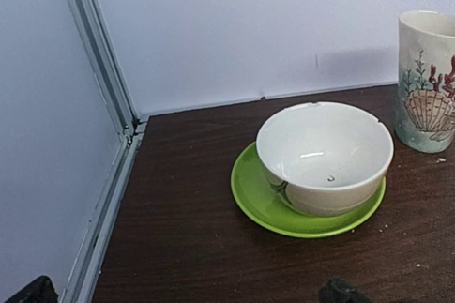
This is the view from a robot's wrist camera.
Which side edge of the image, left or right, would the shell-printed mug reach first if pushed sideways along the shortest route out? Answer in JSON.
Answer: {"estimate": "right"}
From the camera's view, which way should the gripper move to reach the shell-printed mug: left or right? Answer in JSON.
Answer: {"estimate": "right"}
